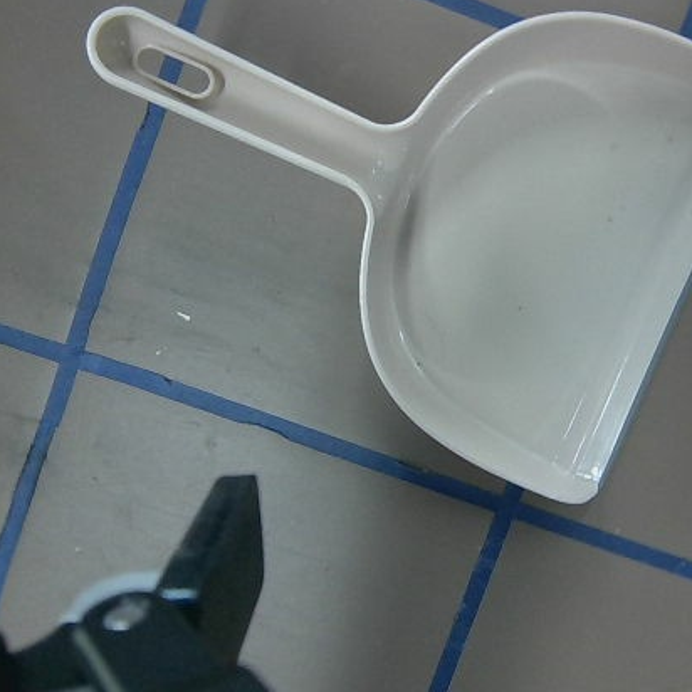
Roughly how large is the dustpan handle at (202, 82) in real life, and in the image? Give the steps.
Physical span ≈ 13.0 cm
Edges: (89, 29), (391, 171)
Span in the image = √((391 − 89)² + (171 − 29)²) = 334 px
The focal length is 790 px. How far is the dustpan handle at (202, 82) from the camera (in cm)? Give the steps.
Distance = focal length × physical span ÷ span in the image = 790 × 13.0 ÷ 334 = 30.7 cm
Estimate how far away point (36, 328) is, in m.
0.400
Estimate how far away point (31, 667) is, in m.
0.094
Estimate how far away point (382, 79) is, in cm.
39.8
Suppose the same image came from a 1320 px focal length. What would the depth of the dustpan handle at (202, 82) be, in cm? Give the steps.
Distance = focal length × physical span ÷ span in the image = 1320 × 13.0 ÷ 334 = 51.4 cm
